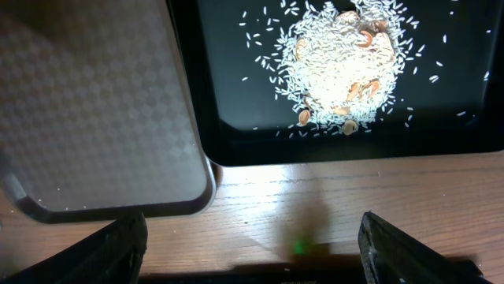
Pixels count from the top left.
Right now, the black tray at pixel [237, 106] is 18.5cm from the gripper tips.
